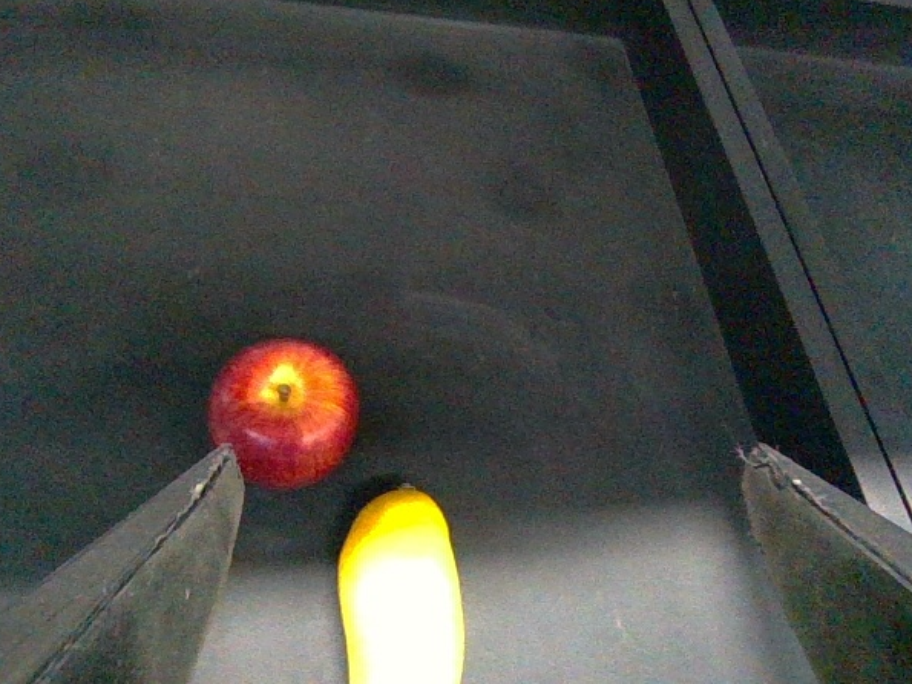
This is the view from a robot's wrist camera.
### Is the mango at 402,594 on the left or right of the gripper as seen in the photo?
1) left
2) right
1) left

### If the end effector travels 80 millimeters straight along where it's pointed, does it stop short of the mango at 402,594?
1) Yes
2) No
1) Yes

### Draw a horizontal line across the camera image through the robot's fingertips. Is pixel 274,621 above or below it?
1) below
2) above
1) below

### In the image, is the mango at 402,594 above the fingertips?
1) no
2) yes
1) no

